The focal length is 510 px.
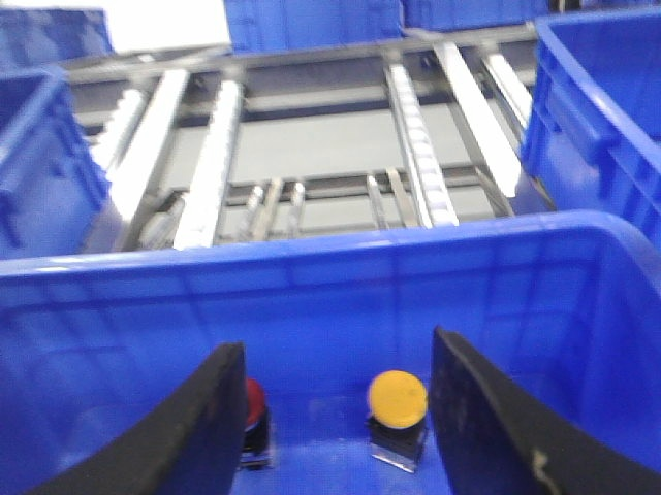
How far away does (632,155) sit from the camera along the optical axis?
0.40 metres

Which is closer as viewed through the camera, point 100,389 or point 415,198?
point 100,389

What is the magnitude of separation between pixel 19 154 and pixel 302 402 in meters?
0.35

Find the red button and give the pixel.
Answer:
(255,405)

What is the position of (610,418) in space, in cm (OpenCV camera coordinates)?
(18.8, 12.1, 33.9)

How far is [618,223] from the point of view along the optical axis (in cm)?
31.5

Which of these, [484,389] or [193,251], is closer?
[484,389]

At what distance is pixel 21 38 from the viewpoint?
1.29 meters

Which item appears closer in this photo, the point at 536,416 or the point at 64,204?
the point at 536,416

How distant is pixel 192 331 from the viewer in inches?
14.51

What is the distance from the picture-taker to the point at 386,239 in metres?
0.32

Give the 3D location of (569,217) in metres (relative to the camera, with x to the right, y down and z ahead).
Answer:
(0.153, -0.012, 0.324)

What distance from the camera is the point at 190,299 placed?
1.138ft

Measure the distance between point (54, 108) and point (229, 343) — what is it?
53.3 centimetres

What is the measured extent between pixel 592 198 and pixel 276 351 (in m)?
0.32

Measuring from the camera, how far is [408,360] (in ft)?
1.32

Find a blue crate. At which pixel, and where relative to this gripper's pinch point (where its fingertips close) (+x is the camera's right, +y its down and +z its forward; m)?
(311,279), offset (-0.013, -0.002, 0.221)

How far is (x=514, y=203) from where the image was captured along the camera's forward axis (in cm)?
56.9

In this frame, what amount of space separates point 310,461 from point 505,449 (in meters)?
0.36

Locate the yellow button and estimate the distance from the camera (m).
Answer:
[398, 400], 0.334 m
